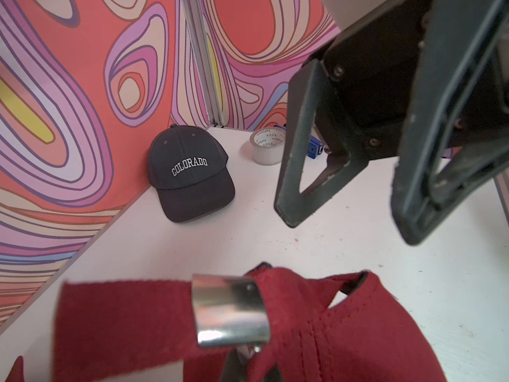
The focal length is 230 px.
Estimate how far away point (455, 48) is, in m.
0.070
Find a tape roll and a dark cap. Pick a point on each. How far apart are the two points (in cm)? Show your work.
Tape roll: at (268, 138), depth: about 60.9 cm
Dark cap: at (189, 176), depth: about 50.8 cm
Difference across the image: about 20.9 cm
Depth difference = 60.9 - 50.8 = 10.1 cm
Distance = sqrt(difference across the image^2 + depth difference^2) = sqrt(20.9^2 + 10.1^2) = 23.2 cm
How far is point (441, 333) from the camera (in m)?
0.300
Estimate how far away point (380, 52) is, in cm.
11.5
